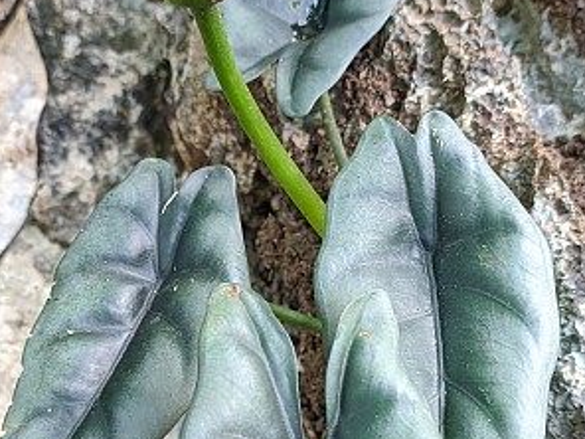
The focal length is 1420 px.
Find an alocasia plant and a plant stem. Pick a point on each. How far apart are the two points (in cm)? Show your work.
Alocasia plant: pixel (406, 408), depth ≈ 26.1 cm
Plant stem: pixel (255, 117), depth ≈ 33.7 cm
Offset across the image ≈ 7.1 cm
Depth offset = 33.7 − 26.1 = 7.6 cm
Straight-line distance = √(offset across the image² + depth offset²) = √(7.1² + 7.6²) = 10.4 cm
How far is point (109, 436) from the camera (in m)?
0.314
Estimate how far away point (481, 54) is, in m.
0.371
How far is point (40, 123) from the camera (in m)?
0.438
